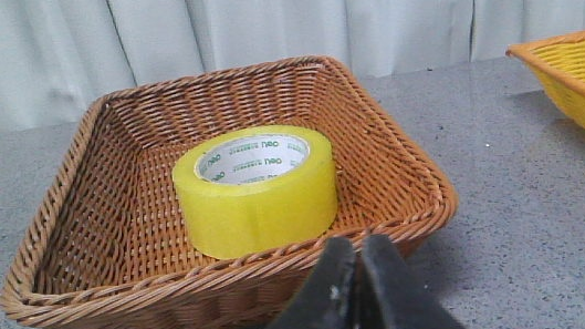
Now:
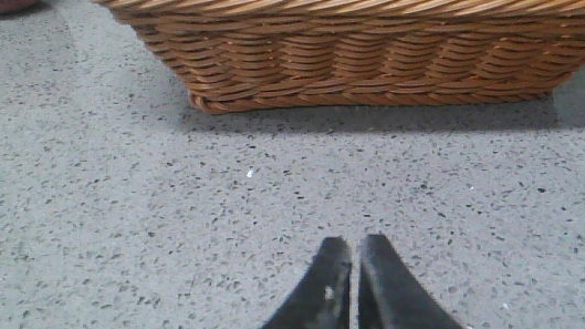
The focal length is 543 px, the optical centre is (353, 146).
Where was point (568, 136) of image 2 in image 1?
hidden
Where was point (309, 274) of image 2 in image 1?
on the gripper
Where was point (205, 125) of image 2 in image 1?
out of view
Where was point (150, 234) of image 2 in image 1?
out of view
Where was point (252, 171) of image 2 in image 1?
out of view
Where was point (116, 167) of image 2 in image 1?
out of view
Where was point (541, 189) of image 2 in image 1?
out of view
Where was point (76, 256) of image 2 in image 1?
out of view
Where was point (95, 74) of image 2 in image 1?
out of view
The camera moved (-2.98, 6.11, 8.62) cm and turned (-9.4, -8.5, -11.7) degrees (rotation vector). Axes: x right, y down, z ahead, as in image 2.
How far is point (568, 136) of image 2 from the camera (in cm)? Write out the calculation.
Match in image 1: hidden, so can't triangulate
Depth by eye ≈ 24.0 cm
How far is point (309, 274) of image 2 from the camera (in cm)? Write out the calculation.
Match in image 1: it moves with the camera, so can't triangulate
Depth by eye ≈ 9.1 cm
